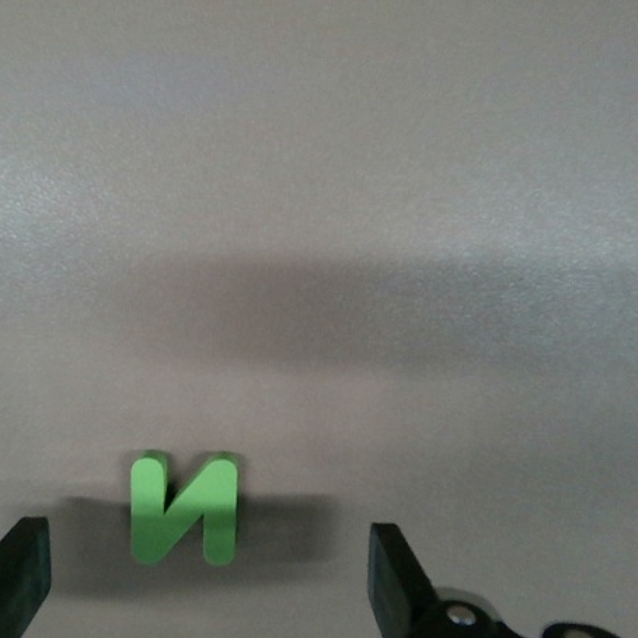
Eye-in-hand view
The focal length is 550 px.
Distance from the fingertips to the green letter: 21mm.
